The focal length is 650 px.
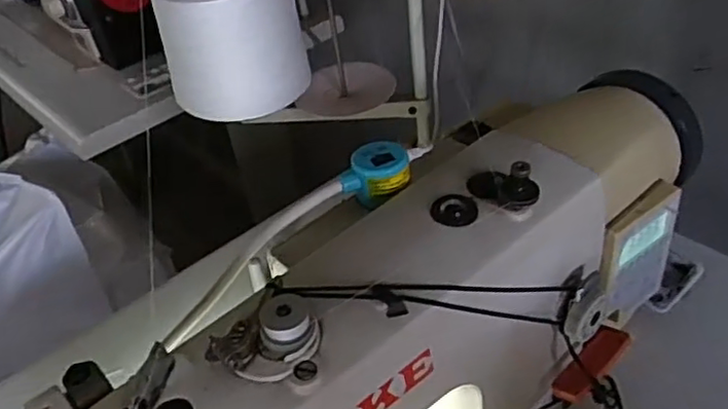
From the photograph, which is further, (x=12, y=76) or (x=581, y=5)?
(x=12, y=76)

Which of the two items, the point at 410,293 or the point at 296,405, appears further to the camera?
the point at 410,293

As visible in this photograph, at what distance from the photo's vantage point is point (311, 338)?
341 millimetres

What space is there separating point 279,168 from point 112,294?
415mm

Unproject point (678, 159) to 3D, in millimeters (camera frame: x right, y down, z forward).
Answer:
(251, -36, 515)

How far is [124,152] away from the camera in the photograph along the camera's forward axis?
6.734ft

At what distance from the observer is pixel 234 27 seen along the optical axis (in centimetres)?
70.8

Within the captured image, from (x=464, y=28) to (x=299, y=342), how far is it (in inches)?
31.64

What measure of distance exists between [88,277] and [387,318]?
32.31 inches

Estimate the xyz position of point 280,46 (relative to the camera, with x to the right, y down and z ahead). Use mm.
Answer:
(-97, -182, 747)

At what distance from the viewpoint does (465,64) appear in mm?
1067

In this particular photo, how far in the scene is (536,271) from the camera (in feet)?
1.373

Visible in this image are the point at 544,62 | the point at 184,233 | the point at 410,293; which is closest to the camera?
the point at 410,293

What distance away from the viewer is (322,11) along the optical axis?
4.436ft

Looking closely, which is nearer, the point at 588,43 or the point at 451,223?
the point at 451,223

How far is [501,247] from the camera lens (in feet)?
1.292

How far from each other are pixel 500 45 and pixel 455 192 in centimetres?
67.4

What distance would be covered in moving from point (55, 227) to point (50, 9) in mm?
420

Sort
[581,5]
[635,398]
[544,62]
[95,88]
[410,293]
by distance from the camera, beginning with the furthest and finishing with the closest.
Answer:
1. [95,88]
2. [544,62]
3. [581,5]
4. [635,398]
5. [410,293]

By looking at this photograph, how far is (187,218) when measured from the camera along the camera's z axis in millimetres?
1814

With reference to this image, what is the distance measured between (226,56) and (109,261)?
52.6 centimetres

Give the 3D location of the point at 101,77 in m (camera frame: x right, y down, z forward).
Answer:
(-0.468, -0.227, 1.161)

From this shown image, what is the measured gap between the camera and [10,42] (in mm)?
1272
